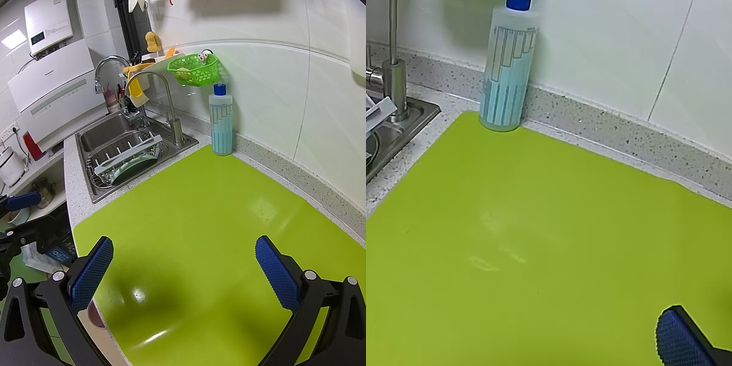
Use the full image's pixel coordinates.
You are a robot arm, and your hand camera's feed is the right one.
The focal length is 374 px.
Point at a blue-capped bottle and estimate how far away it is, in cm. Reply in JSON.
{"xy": [511, 64], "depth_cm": 46.8}
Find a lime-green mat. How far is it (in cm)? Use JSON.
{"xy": [529, 275], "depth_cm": 38.0}
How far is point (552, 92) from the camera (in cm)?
53.6
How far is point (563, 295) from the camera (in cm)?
36.8
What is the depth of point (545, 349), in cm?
32.5
